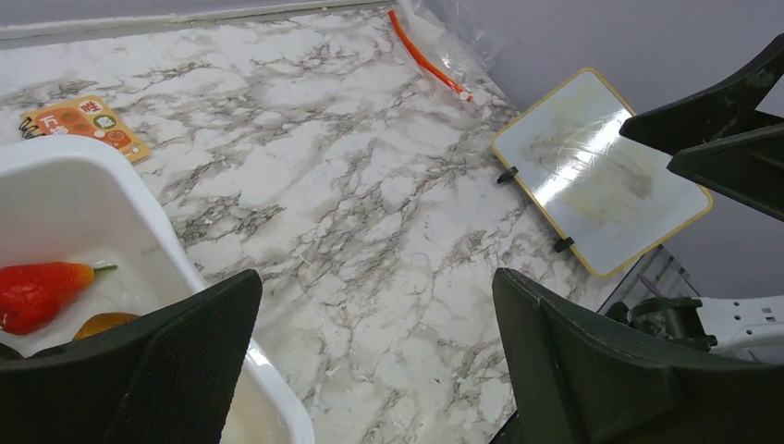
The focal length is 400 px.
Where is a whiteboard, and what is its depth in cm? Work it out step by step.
Pixel: (600, 171)
Opposite edges: (542, 99), (658, 244)
Size in pixels = sqrt((658 - 542)**2 + (244 - 99)**2) = 186 px
Real size ~ 29.7 cm
Depth = focal length * real size / size in pixels = 400 * 29.7 / 186 = 63.9 cm
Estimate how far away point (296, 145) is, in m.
0.56
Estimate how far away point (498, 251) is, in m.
0.62
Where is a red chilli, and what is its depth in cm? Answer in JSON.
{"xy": [36, 291], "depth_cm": 32.5}
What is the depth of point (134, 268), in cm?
40.0
